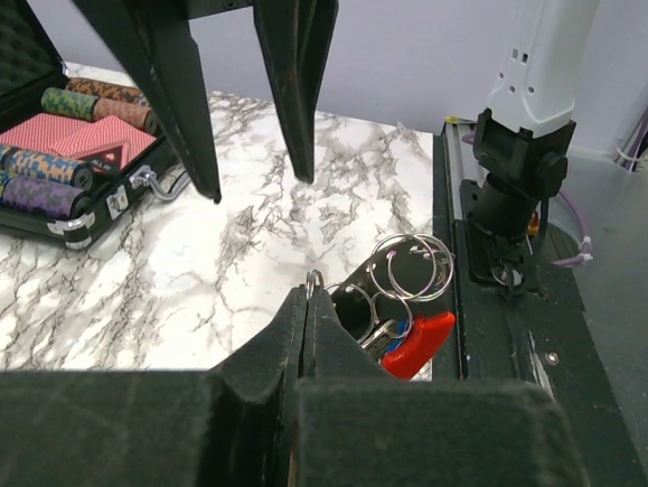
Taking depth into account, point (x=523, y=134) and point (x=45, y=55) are 623 mm apart.
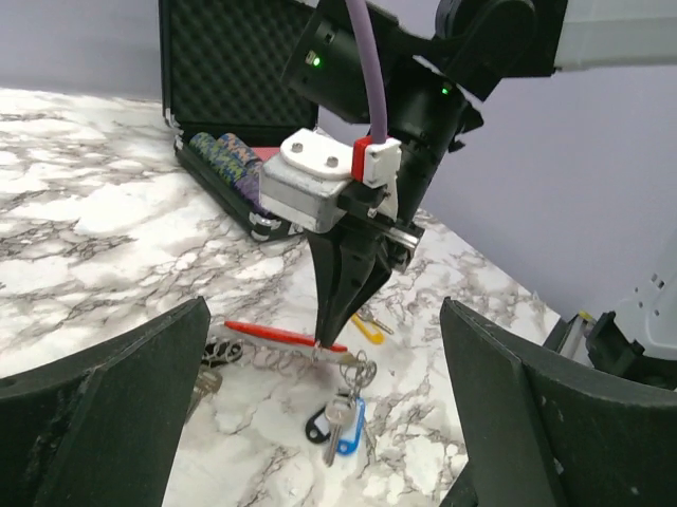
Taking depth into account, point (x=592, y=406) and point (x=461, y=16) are 241 mm apart.
